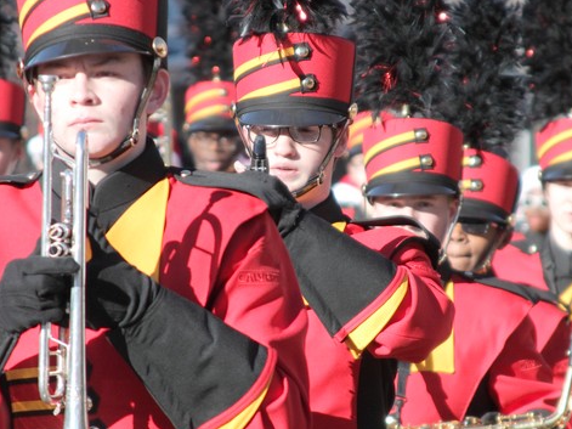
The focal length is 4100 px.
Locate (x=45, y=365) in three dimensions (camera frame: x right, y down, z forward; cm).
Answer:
(-45, 28, 762)

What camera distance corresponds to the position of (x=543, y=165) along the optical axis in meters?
16.4

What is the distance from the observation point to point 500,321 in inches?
480

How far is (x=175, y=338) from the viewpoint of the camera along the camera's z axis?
7502mm

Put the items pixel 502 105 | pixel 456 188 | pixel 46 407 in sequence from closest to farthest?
pixel 46 407 < pixel 456 188 < pixel 502 105

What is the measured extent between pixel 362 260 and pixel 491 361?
2361 mm

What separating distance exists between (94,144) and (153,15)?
1.56 ft

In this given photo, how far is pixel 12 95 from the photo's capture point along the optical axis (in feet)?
53.0

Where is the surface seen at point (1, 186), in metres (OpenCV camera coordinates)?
(-0.59, -0.06, 8.45)

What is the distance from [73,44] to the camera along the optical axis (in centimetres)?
812

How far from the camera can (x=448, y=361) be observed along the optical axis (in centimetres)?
1228

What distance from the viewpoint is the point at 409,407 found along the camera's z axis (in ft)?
40.3

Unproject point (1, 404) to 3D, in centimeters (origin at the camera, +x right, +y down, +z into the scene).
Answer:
(-41, 27, 586)

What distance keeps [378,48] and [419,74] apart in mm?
157

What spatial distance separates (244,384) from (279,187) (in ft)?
4.68

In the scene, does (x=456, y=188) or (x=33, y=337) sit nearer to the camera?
(x=33, y=337)

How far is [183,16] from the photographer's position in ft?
64.2

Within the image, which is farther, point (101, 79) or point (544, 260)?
point (544, 260)

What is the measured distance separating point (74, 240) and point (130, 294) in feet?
0.49

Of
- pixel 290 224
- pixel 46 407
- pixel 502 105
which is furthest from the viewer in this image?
pixel 502 105

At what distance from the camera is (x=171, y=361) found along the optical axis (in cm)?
757

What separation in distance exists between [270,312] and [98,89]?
1.86ft

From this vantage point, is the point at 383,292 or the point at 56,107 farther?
the point at 383,292
